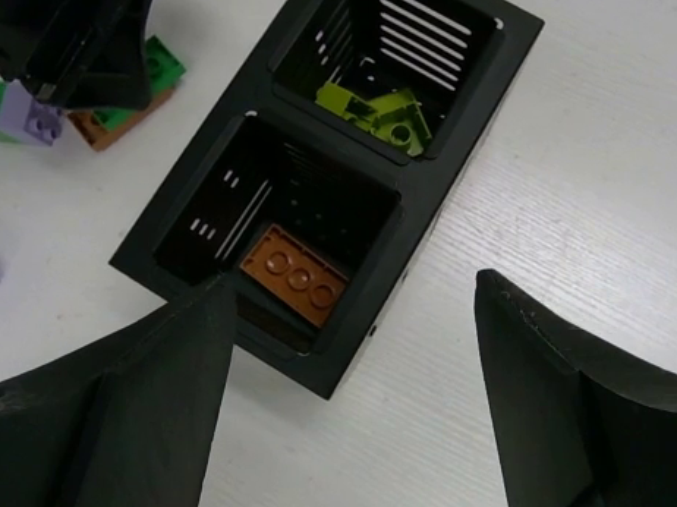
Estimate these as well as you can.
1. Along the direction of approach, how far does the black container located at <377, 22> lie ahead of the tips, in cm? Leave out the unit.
20.2
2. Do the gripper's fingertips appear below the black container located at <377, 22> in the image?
yes
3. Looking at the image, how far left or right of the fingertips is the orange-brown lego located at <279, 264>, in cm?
5.0 to the left
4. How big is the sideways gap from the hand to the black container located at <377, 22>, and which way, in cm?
0.7 to the right
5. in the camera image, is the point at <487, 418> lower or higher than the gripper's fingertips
lower
